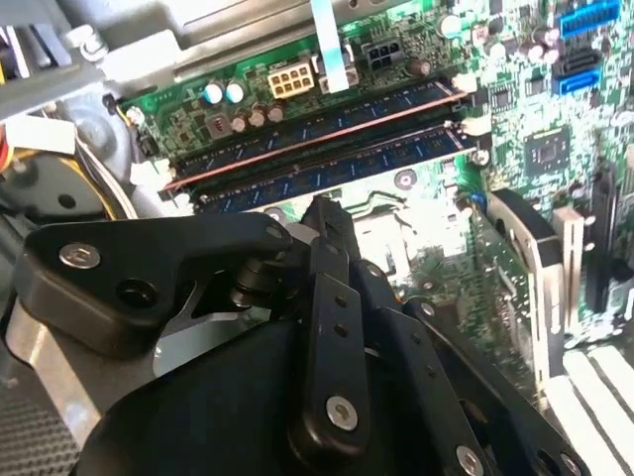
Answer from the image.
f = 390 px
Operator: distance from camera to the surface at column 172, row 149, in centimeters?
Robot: 19.9
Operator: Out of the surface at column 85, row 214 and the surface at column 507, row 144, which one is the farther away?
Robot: surface at column 85, row 214
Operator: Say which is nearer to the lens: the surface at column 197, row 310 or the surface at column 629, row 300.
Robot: surface at column 197, row 310
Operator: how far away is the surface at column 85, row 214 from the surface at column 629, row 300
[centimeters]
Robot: 34.5
